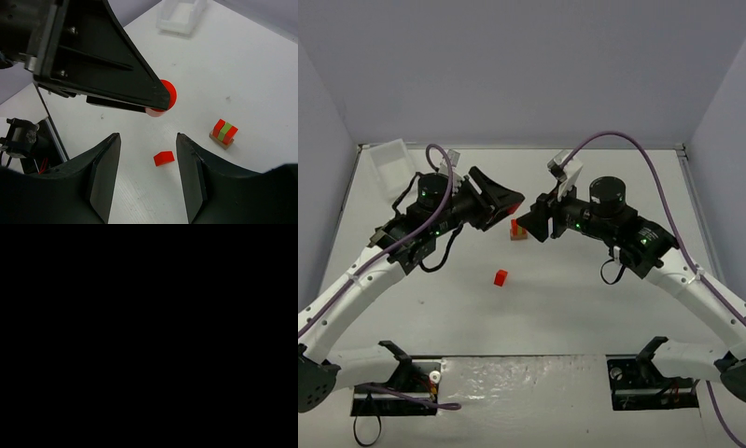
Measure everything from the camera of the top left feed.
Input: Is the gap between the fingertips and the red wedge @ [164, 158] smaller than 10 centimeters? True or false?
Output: false
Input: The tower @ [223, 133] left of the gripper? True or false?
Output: false
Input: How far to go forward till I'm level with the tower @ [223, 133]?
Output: 12.8 centimeters
